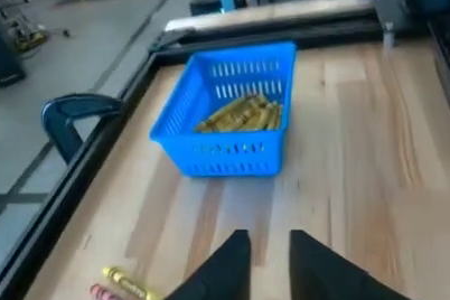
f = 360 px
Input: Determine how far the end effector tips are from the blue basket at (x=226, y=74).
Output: 32.8cm.
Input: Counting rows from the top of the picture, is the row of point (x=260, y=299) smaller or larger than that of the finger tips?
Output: Larger.
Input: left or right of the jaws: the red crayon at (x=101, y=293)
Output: Left.
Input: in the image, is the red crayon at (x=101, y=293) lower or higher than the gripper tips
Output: Lower.
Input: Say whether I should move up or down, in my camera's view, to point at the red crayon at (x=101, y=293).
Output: Down.
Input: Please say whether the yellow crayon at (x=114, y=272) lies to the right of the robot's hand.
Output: No.
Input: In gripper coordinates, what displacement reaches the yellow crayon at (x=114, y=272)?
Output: Left 10.4cm, down 9.8cm, forward 13.4cm.
